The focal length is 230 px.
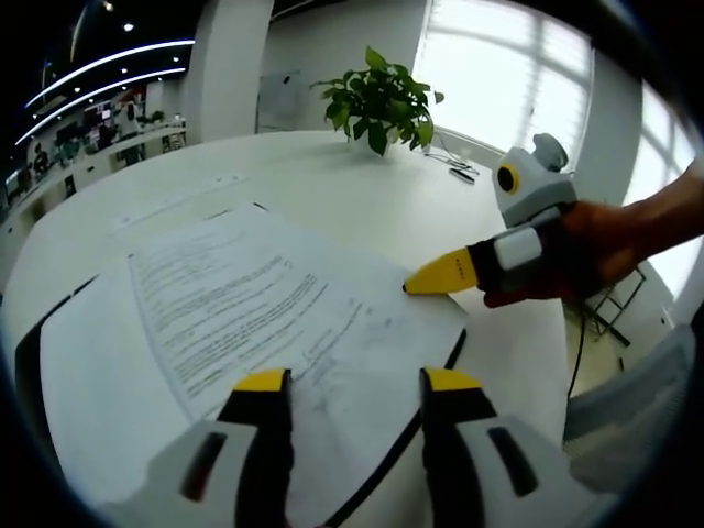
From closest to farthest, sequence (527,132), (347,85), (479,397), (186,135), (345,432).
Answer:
(479,397) → (345,432) → (347,85) → (527,132) → (186,135)

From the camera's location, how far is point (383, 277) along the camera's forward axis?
0.685 feet

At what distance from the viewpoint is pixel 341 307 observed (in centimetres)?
17.4

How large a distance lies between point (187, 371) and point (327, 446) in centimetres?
9.8

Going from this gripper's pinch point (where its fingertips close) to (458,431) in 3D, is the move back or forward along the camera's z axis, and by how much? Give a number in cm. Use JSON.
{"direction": "back", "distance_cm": 6.7}

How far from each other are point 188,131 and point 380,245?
3035 mm

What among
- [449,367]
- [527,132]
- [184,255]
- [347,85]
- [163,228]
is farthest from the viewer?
[527,132]

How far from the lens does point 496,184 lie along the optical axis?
186 mm

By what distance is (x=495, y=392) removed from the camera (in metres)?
0.14

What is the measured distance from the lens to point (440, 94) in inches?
22.60

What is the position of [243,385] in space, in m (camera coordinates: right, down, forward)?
(-0.049, 0.054, 0.084)

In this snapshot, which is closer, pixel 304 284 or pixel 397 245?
pixel 304 284

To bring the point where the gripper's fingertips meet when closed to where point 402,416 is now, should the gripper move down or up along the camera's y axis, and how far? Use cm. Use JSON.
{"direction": "down", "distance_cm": 2.9}

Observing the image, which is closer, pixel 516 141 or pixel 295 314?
pixel 295 314

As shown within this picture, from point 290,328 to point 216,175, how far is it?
41.9cm

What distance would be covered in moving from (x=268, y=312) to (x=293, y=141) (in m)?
0.81

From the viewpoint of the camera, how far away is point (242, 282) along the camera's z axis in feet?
0.59

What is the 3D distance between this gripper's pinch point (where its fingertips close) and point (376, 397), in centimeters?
2.3

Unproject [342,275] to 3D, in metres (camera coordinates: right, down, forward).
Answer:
(-0.011, 0.010, 0.203)

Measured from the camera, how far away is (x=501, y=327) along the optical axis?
0.20 m

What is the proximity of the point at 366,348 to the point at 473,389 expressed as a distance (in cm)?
8.4

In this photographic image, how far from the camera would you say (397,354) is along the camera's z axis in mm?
145

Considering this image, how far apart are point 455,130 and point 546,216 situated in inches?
88.14

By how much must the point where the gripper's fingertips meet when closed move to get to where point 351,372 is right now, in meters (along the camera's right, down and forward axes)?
(-0.006, 0.008, 0.017)

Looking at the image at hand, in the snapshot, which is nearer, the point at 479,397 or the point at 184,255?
the point at 479,397

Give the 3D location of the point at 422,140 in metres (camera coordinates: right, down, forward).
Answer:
(0.233, -0.425, 0.692)

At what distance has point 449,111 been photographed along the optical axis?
1729 millimetres
